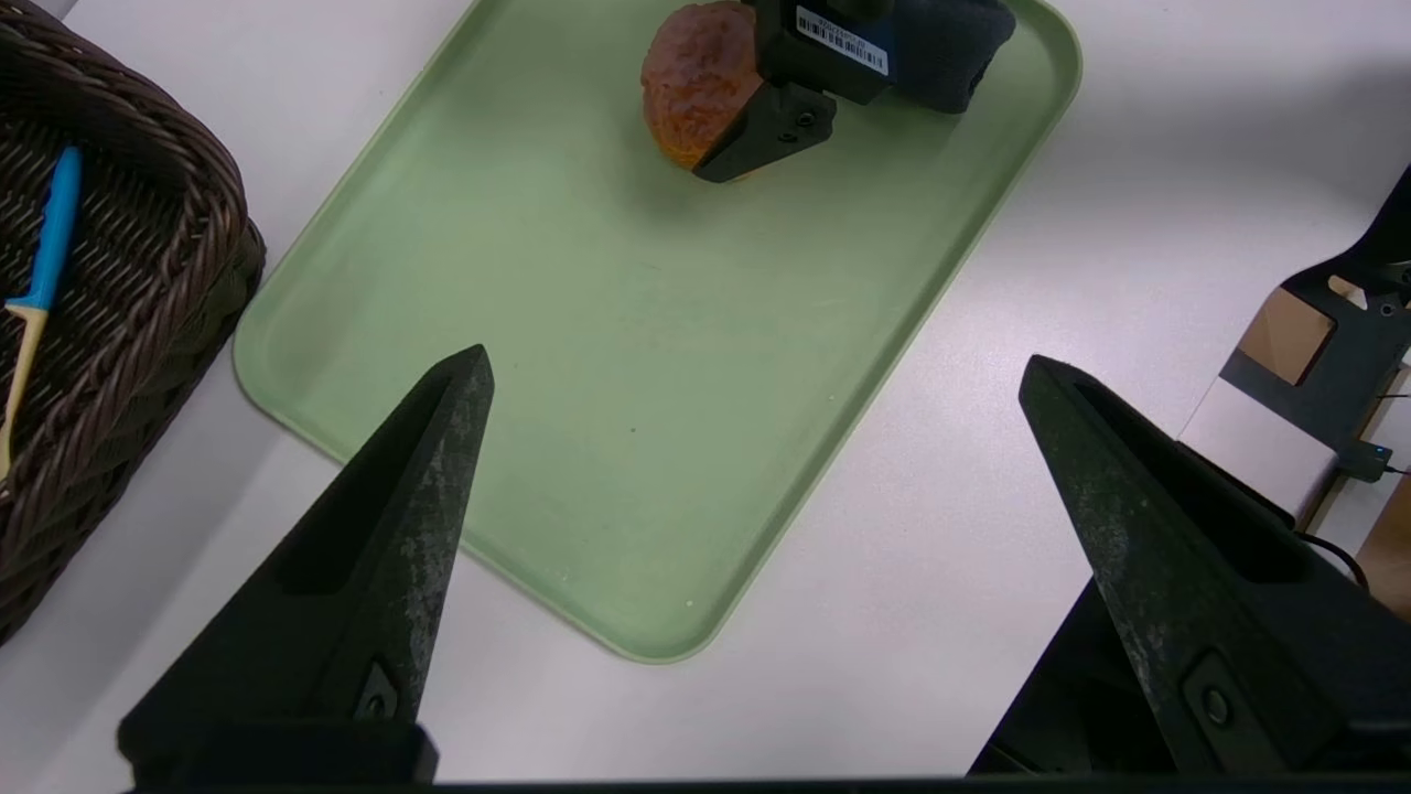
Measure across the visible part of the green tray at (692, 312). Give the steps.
Actual size ≈ 27.4 cm
Opposite edges: (434, 59), (889, 368)
Size in the image = √((889 − 434)² + (368 − 59)²) = 550 px
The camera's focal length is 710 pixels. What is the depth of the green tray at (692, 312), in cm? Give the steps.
Distance from the camera = focal length × actual size / size in the image = 710 × 27.4 / 550 = 35.4 cm
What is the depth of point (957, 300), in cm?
35.6
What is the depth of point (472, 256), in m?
0.350
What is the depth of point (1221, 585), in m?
0.075
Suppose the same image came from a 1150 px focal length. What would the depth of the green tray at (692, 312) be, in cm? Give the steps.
Distance from the camera = focal length × actual size / size in the image = 1150 × 27.4 / 550 = 57.3 cm
